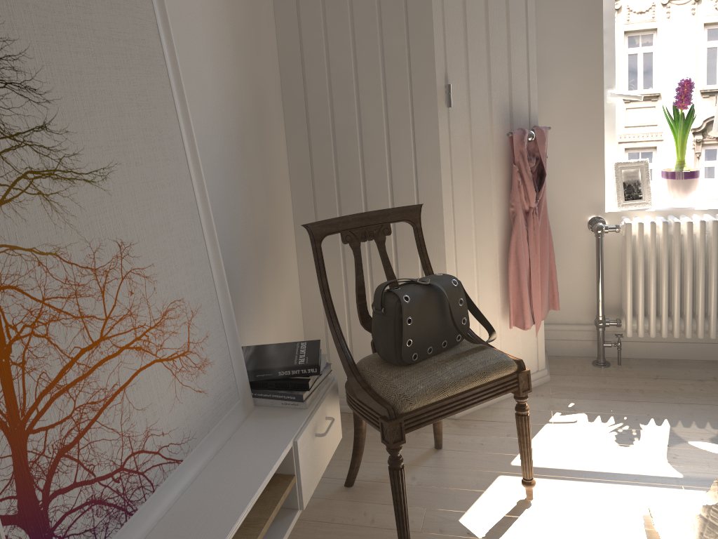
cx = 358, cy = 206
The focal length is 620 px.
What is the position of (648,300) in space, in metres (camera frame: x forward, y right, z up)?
(2.73, 1.28, -0.41)

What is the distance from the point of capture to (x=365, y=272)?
247 cm

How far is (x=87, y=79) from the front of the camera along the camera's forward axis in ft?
4.14

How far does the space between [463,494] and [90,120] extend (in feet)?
5.20

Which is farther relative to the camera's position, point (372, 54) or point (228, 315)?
point (372, 54)

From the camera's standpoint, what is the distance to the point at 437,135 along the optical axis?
230cm

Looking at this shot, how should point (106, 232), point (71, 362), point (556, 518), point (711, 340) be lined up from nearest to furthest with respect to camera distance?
point (71, 362) < point (106, 232) < point (556, 518) < point (711, 340)

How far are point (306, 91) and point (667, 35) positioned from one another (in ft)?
5.67

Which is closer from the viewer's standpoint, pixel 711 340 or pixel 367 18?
pixel 367 18

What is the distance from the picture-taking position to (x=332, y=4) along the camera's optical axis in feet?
7.61

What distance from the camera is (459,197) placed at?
93.8 inches

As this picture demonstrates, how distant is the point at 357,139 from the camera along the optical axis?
2384 mm

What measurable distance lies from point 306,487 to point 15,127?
1110mm

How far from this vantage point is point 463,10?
2309 millimetres

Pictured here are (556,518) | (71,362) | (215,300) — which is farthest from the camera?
(556,518)

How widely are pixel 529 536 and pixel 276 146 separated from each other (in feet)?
5.05

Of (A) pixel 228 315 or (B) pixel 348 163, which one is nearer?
(A) pixel 228 315

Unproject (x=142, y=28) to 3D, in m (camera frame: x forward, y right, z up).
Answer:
(1.48, -0.52, 0.43)

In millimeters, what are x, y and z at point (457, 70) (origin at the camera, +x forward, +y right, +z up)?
(2316, 369, 511)

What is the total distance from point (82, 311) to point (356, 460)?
1.20 m

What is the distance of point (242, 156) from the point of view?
6.78 ft

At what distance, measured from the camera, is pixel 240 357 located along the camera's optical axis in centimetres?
169

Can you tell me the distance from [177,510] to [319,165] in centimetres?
141
